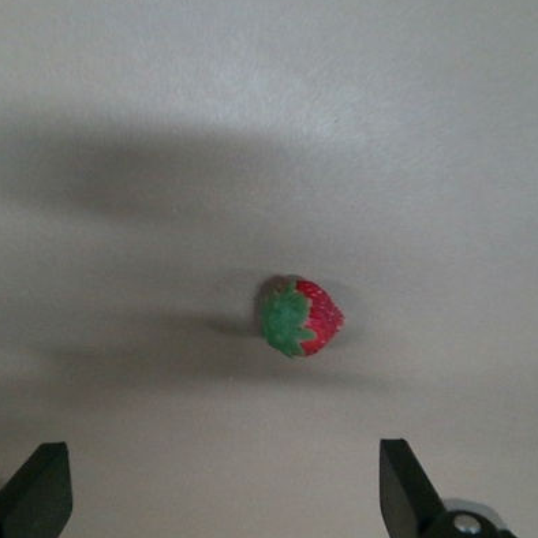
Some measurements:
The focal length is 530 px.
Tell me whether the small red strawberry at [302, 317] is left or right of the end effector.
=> right
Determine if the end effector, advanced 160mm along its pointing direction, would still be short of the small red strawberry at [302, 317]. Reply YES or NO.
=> NO
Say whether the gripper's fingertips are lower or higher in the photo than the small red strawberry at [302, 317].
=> lower
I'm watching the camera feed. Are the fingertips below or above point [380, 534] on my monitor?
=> above
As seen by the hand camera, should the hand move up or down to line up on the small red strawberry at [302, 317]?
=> up
